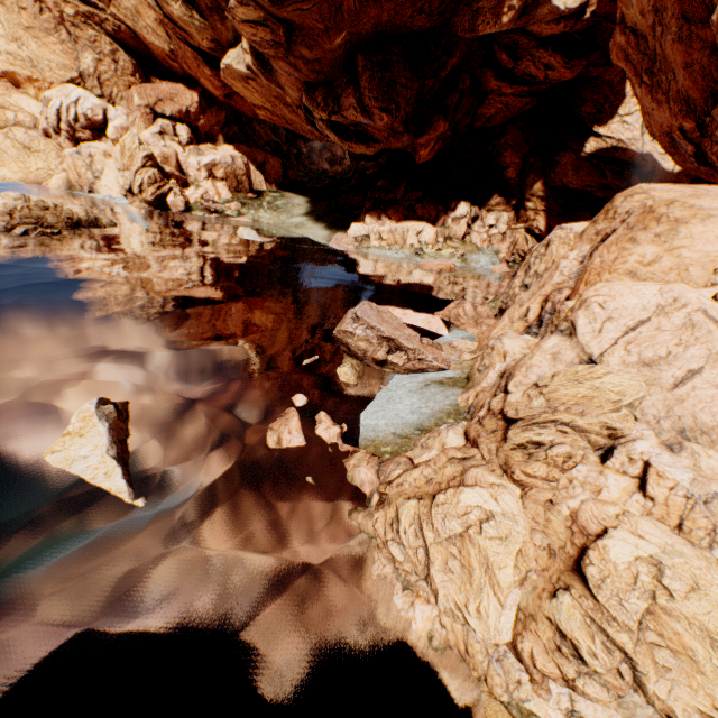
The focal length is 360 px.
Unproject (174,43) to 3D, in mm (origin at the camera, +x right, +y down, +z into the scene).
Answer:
(-24787, -42417, 48219)

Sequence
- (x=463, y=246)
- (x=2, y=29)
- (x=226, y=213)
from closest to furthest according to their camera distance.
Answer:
(x=463, y=246) < (x=226, y=213) < (x=2, y=29)

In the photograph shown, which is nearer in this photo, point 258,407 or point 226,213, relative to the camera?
point 258,407

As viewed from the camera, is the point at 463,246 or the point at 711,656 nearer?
the point at 711,656

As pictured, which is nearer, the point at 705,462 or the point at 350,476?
the point at 705,462

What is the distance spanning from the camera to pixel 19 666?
5320mm

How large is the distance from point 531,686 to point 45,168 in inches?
3056

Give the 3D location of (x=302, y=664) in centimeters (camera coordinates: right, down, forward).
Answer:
(-92, 497, 583)

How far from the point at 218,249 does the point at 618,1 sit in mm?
36610

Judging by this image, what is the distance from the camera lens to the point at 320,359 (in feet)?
51.0

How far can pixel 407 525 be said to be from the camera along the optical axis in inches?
262

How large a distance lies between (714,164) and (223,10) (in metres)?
49.7

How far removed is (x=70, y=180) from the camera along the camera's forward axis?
5188 centimetres

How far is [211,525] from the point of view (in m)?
7.81

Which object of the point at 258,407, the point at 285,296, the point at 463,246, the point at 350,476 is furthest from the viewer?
the point at 463,246

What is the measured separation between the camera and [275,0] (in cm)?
2531

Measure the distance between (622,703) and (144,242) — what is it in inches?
1431

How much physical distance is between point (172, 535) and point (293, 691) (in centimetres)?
377

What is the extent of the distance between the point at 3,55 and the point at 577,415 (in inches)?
3521

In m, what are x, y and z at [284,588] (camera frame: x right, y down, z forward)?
(-1.42, 4.38, 6.85)

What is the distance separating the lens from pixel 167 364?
13.5 metres

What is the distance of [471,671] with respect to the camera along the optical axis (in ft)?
19.9

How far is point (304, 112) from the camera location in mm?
40312
